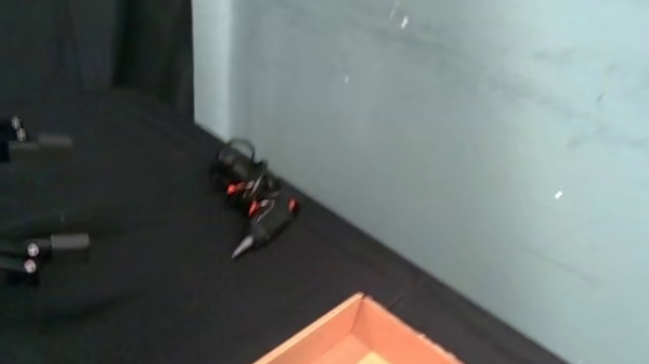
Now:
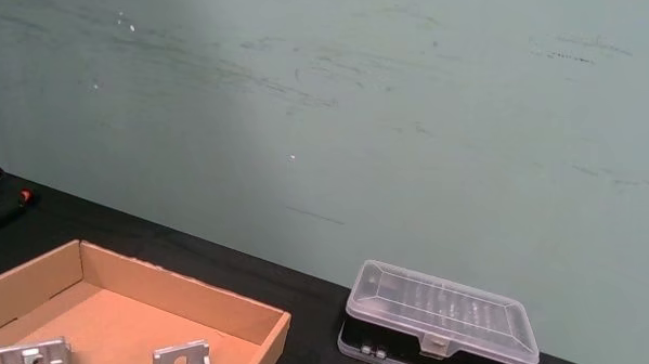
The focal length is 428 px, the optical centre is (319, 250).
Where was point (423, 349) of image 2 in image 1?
out of view
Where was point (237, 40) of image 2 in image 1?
[531, 48]
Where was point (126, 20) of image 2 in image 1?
[401, 10]
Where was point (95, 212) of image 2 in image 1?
[353, 236]
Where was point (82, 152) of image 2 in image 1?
[317, 139]
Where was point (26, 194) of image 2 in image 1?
[291, 204]
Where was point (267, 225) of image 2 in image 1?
[498, 261]
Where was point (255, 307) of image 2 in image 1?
out of view
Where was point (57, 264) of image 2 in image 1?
[340, 321]
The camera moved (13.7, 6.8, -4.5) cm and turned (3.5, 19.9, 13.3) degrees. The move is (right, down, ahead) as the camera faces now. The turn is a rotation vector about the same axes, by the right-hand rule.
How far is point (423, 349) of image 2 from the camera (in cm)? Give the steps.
Same point in image 1: out of view, so can't triangulate
Estimated depth: about 34.1 cm
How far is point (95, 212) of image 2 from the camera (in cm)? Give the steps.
Same point in image 1: (353, 236)
Lens distortion: small
Without the rotation = (353, 236) rotated by (-3.5, -19.9, -13.3) degrees = (202, 272)
Parallax in x = 202 - 95 = 107 px
Pixels from centre = 202 - 319 = -117 px
Depth = (focal length * move right - pixels from centre * move ahead) / parallax = (428 * 13.7 - (-117) * (-4.5)) / 107 = (5863.6 - 526.5) / 107 = 5337.1 / 107 = 49.9 cm
